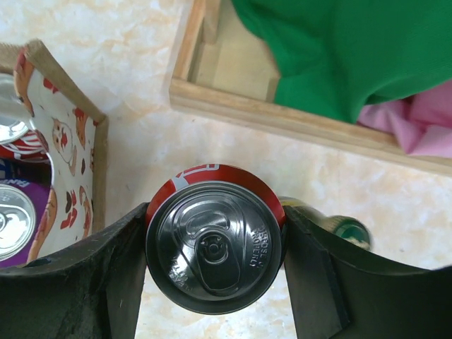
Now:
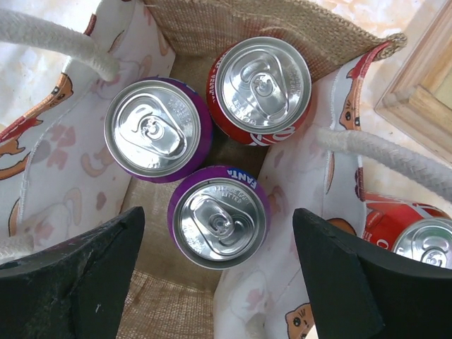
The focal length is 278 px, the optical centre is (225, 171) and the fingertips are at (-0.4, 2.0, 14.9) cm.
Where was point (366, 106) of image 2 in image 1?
[166, 108]
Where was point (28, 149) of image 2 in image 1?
out of view
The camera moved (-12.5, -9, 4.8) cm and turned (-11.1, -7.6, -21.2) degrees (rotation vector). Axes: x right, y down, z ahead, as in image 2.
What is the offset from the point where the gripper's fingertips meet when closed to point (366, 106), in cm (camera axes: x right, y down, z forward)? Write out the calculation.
In image 1: (166, 108)
Lens distortion: small
Corrected for the turn = (166, 108) rotated by (11.1, 7.6, 21.2) degrees = (239, 39)
Shift in x = 239 - 366 = -127 px
Pixels from centre = 239 - 225 = 14 px
Depth = (focal length · move right - pixels from centre · move ahead) / shift = (278 · (-12.5) - 14 · 4.8) / (-127) = (-3475 - 67.2) / (-127) = -3542.2 / (-127) = 27.9 cm
Right of the camera ≈ 14.3 cm
Down from the camera ≈ -6.6 cm
From the fingertips = (right, down, depth) - fingertips = (14.3, -6.6, 27.9) - (-0.4, 2.0, 14.9) = (14.7, -8.6, 13.0) cm
Between the fingers? no
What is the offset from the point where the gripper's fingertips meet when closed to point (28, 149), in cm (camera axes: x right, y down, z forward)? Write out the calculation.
In image 1: out of view, so can't triangulate
Depth by eye ≈ 13.6 cm
Right of the camera ≈ -9.8 cm
Down from the camera ≈ -1.1 cm
From the fingertips = (right, down, depth) - fingertips = (-9.8, -1.1, 13.6) - (-0.4, 2.0, 14.9) = (-9.4, -3.1, -1.3) cm
Between the fingers? no
